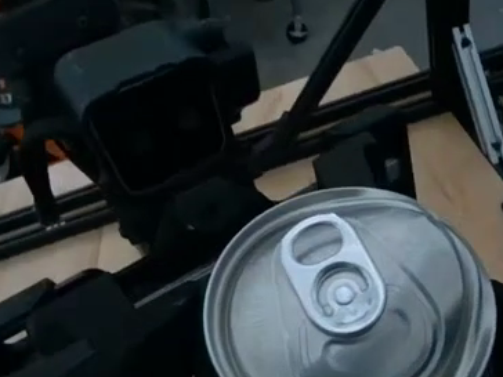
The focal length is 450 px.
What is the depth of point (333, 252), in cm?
9.3
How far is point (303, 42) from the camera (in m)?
2.334
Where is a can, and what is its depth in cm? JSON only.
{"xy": [350, 311], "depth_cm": 8.5}
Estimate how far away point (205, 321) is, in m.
0.088
